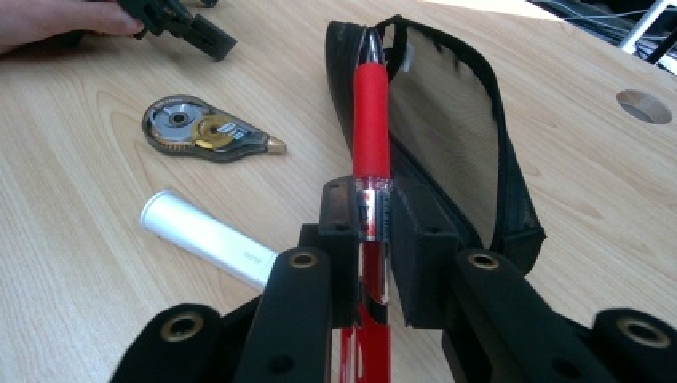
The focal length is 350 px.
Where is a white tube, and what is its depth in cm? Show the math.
Pixel: (173, 219)
Endpoints: (200, 254), (218, 220)
Size in pixels = sqrt((218 - 200)**2 + (254 - 220)**2) = 38 px
Real size ~ 2.1 cm
Distance = focal length * real size / size in pixels = 350 * 2.1 / 38 = 19.3 cm
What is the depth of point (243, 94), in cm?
28.7
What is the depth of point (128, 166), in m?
0.235
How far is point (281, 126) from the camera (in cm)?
27.0
